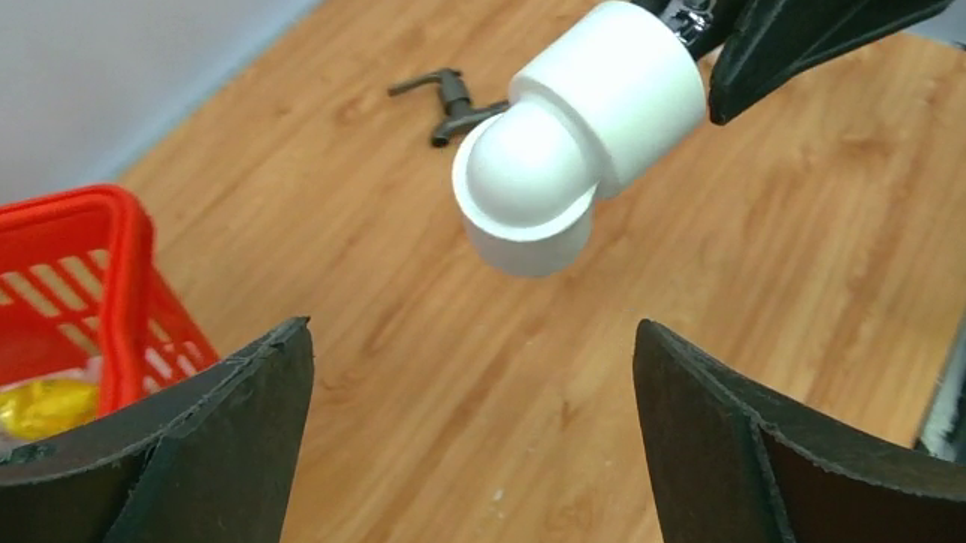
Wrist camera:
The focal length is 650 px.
Need depth of the white fitting at 604,109 from the camera. Answer in inches. Tell me briefly.
The white fitting at 604,109 has a depth from the camera of 5.4 inches.
Does the ray from the fingers go within 0.87 inches of the white fitting at 604,109? Reply YES or NO.
NO
